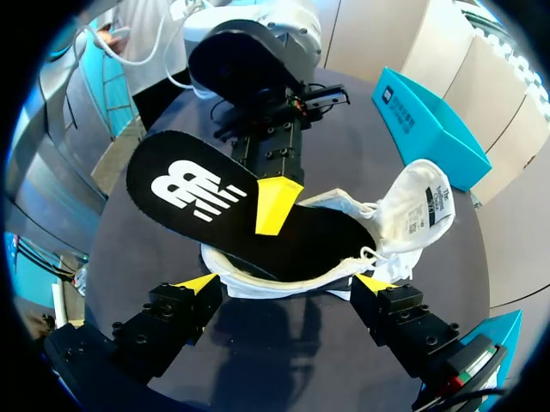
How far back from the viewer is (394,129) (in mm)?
386

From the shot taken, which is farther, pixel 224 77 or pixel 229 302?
pixel 229 302

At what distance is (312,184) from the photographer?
11.57 inches

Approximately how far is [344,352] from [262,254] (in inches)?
7.45

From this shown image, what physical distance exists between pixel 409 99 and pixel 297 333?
0.530 metres

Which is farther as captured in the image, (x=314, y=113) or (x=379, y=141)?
(x=379, y=141)

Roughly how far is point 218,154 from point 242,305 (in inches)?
7.12

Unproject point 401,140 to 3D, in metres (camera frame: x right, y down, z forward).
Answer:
(0.286, -0.177, 0.360)

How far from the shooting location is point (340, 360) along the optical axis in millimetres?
174

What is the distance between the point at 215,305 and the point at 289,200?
8.3 centimetres

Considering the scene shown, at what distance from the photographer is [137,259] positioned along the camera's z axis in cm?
20.2

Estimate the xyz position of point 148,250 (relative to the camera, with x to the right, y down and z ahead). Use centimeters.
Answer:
(-21.1, 5.9, 21.2)

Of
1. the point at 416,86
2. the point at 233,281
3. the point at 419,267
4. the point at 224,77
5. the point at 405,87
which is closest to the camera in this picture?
the point at 224,77

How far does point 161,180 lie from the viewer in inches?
3.37

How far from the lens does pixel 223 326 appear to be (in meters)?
0.184

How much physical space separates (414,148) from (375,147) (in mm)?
97

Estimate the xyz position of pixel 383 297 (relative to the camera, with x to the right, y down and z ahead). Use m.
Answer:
(0.046, 0.041, 0.070)

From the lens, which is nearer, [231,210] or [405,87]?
[231,210]

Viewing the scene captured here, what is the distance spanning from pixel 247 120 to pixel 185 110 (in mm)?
383

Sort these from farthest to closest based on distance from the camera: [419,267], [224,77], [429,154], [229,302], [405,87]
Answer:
[405,87] > [429,154] > [419,267] > [229,302] > [224,77]

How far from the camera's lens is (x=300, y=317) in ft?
0.659

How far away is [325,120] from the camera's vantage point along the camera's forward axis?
387 millimetres

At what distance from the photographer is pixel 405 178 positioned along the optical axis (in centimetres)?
13.2
